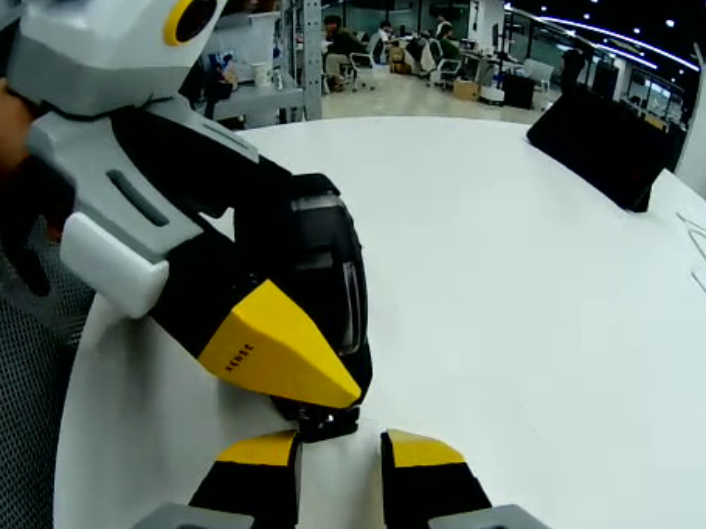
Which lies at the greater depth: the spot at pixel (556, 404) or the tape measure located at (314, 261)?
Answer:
the spot at pixel (556, 404)
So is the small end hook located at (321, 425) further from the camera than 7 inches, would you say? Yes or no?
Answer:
no
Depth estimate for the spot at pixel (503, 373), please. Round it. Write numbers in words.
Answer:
six inches
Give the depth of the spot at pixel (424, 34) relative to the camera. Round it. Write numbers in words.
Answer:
one hundred seventy-nine inches
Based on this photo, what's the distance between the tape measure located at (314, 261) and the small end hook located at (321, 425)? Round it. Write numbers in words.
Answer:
three inches
